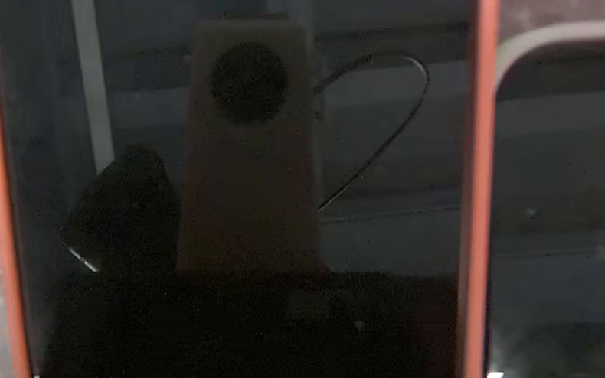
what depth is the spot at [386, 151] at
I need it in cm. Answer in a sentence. Seen from the camera, the spot at [386, 151] lies at a depth of 8.2 cm.
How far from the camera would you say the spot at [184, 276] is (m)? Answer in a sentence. The distance from the camera to the spot at [184, 276] is 0.082 m.
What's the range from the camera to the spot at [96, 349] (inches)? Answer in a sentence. In this image, the depth of the spot at [96, 349] is roughly 3.2 in.
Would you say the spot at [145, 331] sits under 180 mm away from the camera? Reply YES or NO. YES
